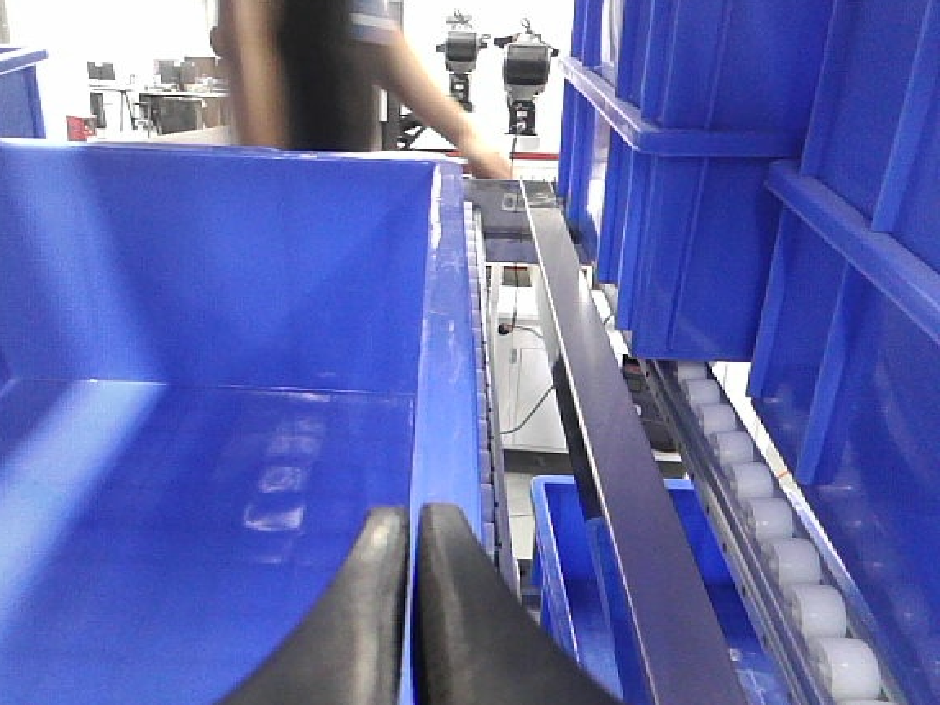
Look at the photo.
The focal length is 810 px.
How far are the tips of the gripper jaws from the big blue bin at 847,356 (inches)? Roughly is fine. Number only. 16
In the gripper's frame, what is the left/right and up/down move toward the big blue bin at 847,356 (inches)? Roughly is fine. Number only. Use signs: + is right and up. (9, -3)
